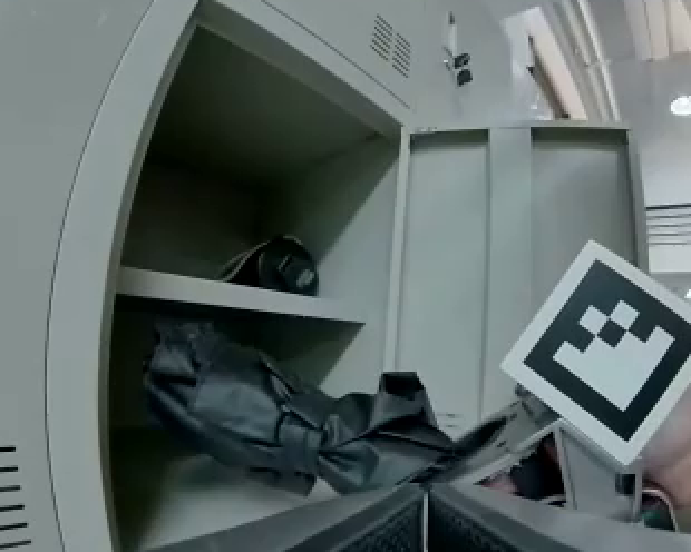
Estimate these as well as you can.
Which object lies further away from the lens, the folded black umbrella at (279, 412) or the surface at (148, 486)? Looks like the surface at (148, 486).
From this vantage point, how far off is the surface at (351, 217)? It's 45 centimeters away.
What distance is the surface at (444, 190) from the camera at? It's about 35 centimeters away.
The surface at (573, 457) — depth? That's 10 centimeters.
